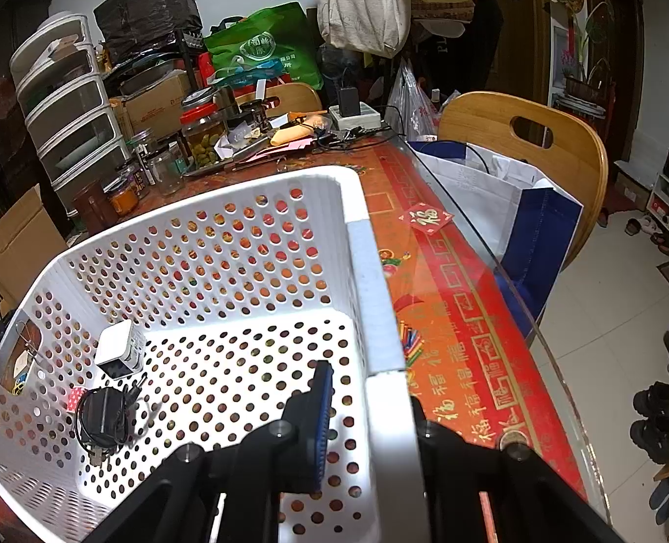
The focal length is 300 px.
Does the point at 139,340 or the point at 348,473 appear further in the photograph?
the point at 139,340

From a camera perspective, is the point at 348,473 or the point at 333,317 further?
the point at 333,317

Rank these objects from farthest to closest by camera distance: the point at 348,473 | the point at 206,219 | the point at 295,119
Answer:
the point at 295,119 > the point at 206,219 > the point at 348,473

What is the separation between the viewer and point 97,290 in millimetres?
202

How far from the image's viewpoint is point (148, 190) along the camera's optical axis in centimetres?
64.8

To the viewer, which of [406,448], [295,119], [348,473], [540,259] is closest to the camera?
[406,448]

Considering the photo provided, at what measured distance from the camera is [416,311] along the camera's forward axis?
0.834ft

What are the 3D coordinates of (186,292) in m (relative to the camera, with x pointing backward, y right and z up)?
(-0.206, -0.111, -0.014)

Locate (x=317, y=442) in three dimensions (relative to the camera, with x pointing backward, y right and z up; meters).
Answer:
(-0.073, -0.005, -0.047)

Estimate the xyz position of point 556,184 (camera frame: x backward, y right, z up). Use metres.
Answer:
(-0.406, 0.384, 0.162)

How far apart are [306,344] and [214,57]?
1276mm

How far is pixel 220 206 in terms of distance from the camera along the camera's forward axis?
167mm

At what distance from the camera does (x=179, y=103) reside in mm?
912

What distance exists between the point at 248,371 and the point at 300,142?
49.5 centimetres

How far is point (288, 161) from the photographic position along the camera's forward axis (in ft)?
1.860

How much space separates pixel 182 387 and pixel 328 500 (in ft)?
0.437

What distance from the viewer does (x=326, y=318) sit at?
0.215 m

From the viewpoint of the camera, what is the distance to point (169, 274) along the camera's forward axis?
193 mm

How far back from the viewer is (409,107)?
737 millimetres

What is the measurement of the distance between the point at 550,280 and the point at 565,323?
0.838 meters

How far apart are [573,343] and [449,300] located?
113.0cm

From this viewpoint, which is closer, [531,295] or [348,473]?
[348,473]

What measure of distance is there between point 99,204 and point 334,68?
974 millimetres
